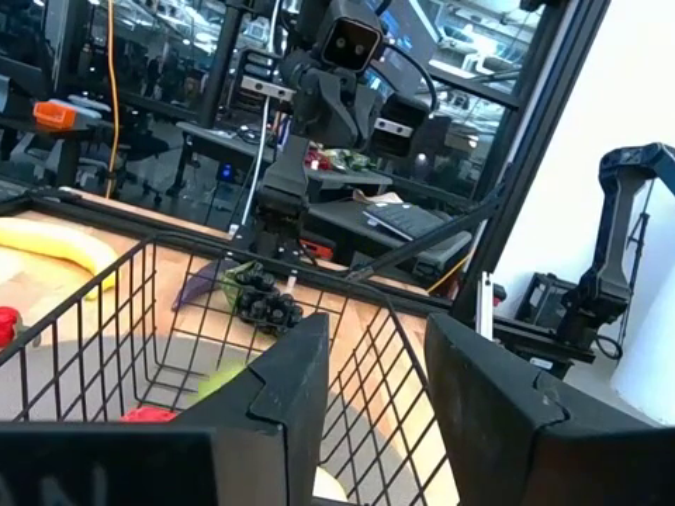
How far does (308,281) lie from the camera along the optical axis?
0.79 metres

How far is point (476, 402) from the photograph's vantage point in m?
0.07

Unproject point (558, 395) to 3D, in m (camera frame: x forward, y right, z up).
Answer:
(0.065, 0.032, -0.021)

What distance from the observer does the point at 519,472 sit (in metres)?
0.06

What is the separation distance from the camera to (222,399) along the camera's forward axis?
6.5 centimetres

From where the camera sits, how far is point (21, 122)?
1672 mm

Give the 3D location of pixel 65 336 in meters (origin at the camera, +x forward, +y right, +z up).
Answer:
(0.423, -0.256, -0.079)

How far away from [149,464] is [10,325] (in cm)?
44.1

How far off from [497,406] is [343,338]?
1.855 ft

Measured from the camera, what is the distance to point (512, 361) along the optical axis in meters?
0.08

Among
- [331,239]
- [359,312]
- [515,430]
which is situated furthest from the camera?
[331,239]

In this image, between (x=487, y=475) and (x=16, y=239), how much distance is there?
25.62 inches

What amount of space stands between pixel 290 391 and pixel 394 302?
0.76 m

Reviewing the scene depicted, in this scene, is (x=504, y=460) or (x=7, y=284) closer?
(x=504, y=460)

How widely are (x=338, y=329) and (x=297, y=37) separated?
14.43 inches

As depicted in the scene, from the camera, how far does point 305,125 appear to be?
0.41 m

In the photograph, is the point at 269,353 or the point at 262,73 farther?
the point at 262,73

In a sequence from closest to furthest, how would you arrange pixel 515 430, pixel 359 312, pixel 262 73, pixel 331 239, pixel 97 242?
pixel 515 430
pixel 262 73
pixel 97 242
pixel 359 312
pixel 331 239

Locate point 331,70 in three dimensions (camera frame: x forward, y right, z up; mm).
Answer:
(430, -6, 172)

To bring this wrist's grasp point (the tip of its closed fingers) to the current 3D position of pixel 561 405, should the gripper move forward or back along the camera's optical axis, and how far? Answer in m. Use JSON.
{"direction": "back", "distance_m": 0.047}

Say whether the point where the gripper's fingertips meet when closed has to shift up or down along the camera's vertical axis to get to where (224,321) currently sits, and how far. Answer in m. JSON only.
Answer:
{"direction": "down", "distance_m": 0.063}

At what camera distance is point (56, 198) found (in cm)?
73.6

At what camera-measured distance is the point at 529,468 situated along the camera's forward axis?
0.06m

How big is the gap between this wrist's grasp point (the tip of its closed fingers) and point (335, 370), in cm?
43.7

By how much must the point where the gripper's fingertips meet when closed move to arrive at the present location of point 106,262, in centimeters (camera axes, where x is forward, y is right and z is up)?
(46.3, -30.3, 0.8)

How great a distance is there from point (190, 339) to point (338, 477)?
0.22m

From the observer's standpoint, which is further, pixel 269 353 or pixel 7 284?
pixel 7 284
